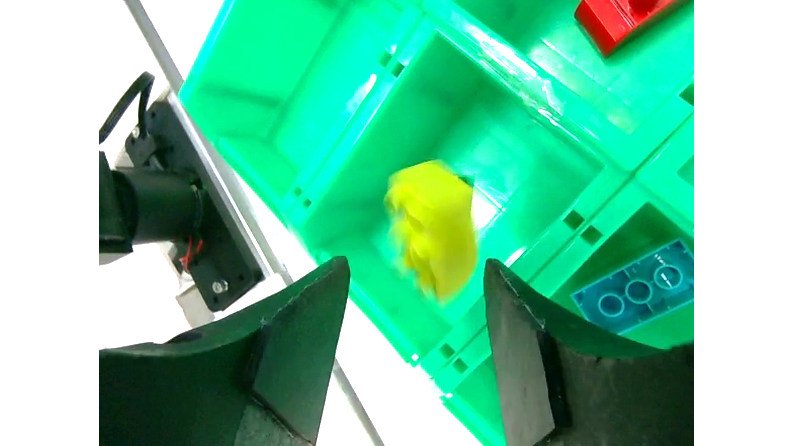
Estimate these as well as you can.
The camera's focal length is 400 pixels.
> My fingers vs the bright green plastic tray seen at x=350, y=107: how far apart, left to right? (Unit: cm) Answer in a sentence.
The side offset from the fingertips to the bright green plastic tray seen at x=350, y=107 works out to 3.7 centimeters left.
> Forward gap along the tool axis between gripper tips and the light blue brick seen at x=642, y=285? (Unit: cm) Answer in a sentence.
The fingertips would draw level with the light blue brick seen at x=642, y=285 after a forward move of 2.7 centimeters.
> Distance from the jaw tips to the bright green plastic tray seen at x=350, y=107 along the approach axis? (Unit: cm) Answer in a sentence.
The forward distance from the fingertips along the gripper's axis to the bright green plastic tray seen at x=350, y=107 is 9.6 centimeters.
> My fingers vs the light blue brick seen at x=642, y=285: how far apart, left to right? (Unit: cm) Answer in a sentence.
With respect to the gripper tips, the lateral displacement of the light blue brick seen at x=642, y=285 is 12.0 centimeters right.
